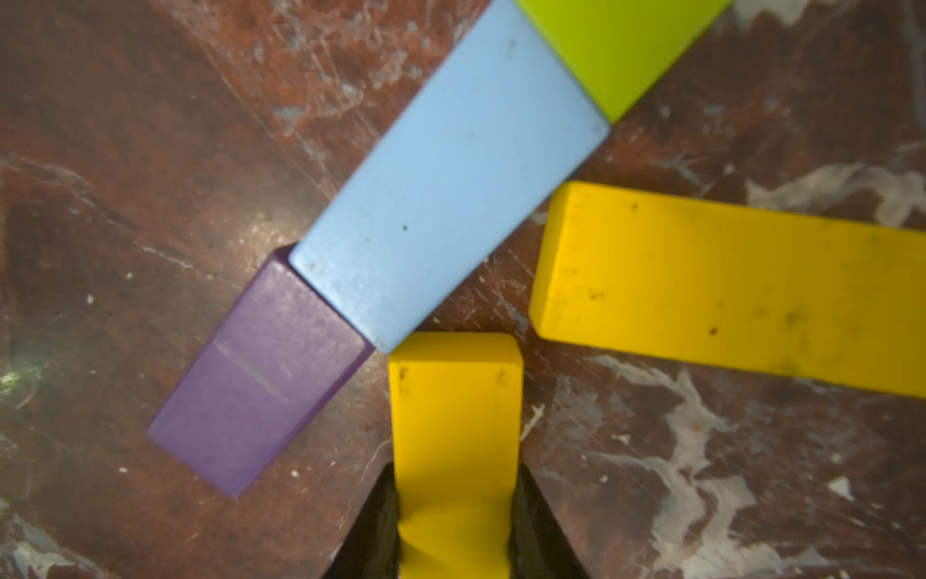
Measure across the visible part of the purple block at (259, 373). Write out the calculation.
Actual span ≈ 2.8 cm
Edges: (213, 335), (312, 417)
Span in pixels = sqrt((312 - 213)^2 + (417 - 335)^2) = 129 px
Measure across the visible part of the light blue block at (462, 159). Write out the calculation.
Actual span ≈ 6.0 cm
Edges: (327, 299), (559, 59)
Span in pixels = sqrt((559 - 327)^2 + (299 - 59)^2) = 334 px
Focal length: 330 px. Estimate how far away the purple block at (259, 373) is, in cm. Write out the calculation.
Depth = focal length * actual span / span in pixels = 330 * 2.8 / 129 = 7.2 cm
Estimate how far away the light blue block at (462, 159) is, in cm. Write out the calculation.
Depth = focal length * actual span / span in pixels = 330 * 6.0 / 334 = 5.9 cm
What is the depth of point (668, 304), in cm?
6.5
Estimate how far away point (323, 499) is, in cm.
10.4
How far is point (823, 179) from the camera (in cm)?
6.9
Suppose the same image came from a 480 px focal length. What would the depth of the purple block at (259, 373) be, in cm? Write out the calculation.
Depth = focal length * actual span / span in pixels = 480 * 2.8 / 129 = 10.4 cm
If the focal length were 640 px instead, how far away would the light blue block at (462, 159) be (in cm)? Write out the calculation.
Depth = focal length * actual span / span in pixels = 640 * 6.0 / 334 = 11.5 cm
